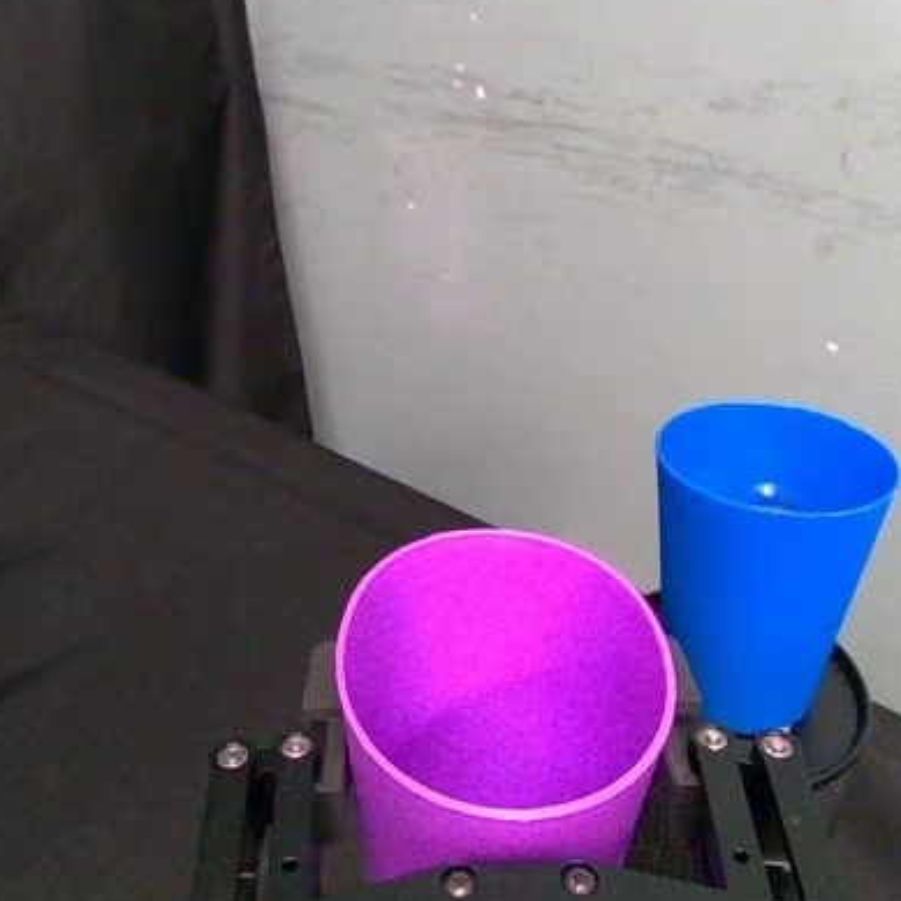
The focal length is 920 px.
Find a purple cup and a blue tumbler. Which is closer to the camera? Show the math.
Purple cup: at (506, 670), depth ≈ 17.0 cm
Blue tumbler: at (758, 596), depth ≈ 23.5 cm
Depths: 17.0 < 23.5
Closer: purple cup
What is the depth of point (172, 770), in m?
0.37
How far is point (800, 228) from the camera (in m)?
0.62
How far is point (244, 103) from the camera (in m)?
0.93
